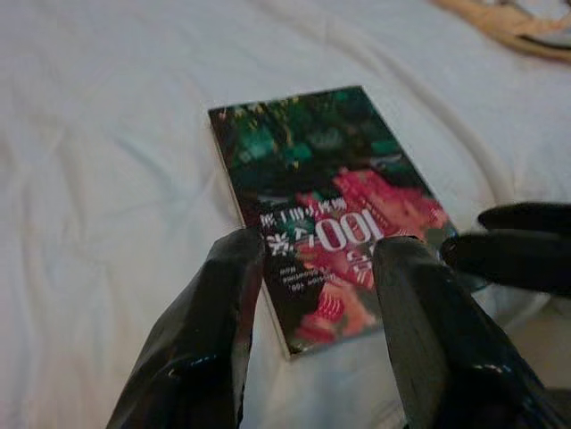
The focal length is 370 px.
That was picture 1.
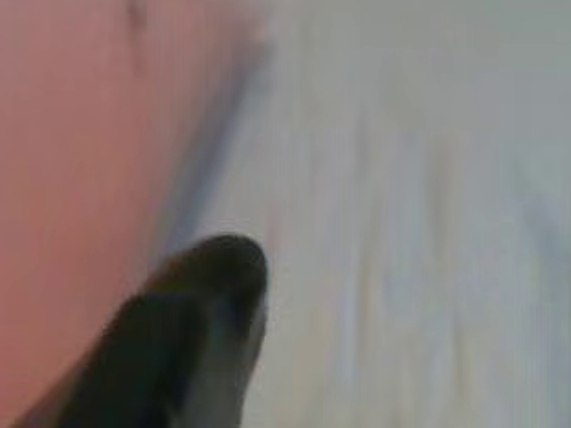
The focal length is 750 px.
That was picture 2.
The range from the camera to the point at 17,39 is 0.33 m.
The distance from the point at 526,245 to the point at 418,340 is 0.08 m.
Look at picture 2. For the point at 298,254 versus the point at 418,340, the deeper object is the point at 298,254.
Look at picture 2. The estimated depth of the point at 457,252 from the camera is 0.35 m.
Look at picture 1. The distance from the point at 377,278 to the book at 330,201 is 0.15 m.
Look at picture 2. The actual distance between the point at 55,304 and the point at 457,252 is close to 0.19 m.
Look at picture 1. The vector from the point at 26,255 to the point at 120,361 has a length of 0.09 m.
